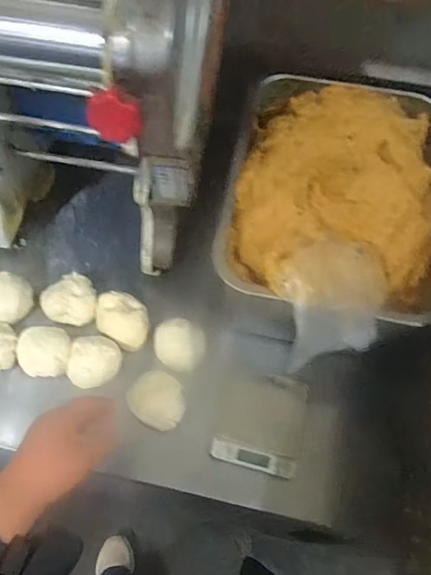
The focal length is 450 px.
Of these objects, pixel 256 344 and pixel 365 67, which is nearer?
pixel 256 344

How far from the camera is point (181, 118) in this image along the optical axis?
430 millimetres

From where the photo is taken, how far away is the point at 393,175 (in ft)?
1.838

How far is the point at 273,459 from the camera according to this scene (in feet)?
1.751

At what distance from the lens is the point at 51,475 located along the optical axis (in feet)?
1.153

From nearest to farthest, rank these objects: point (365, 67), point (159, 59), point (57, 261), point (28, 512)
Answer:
point (28, 512), point (159, 59), point (57, 261), point (365, 67)

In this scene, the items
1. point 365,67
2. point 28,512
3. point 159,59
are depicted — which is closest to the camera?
point 28,512

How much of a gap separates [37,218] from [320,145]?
43.8cm

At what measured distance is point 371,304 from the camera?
481 millimetres

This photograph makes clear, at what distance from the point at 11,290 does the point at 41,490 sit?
1.091ft

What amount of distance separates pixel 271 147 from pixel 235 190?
0.072m

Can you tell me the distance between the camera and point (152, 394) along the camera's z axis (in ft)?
1.819

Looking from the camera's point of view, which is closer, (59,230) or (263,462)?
(263,462)

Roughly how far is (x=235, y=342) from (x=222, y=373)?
50 mm

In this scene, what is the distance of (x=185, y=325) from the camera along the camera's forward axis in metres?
0.597

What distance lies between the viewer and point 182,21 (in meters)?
0.396

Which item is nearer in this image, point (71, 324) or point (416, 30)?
point (71, 324)

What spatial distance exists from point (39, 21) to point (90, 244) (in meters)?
0.307

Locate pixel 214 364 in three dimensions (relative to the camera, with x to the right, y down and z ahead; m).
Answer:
(-0.003, 0.115, 0.652)

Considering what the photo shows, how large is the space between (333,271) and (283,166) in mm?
146

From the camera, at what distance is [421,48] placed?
35.41 inches

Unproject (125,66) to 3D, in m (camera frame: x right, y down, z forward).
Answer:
(-0.072, -0.169, 0.377)

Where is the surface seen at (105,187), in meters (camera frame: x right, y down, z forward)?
(-0.182, -0.159, 0.757)
